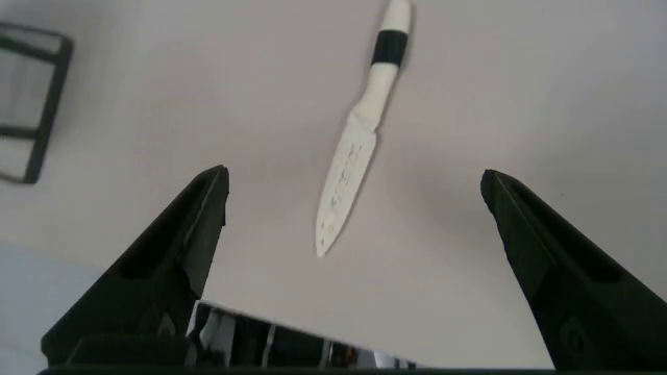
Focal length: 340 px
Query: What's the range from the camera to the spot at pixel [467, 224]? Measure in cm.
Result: 25.1
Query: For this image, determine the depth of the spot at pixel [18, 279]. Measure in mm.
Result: 1256
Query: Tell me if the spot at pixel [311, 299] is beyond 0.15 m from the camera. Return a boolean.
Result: True
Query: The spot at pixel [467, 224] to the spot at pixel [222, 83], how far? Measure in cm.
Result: 24.0
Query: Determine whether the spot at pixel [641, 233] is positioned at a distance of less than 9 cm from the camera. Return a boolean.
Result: False
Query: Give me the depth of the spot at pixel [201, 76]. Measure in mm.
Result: 314
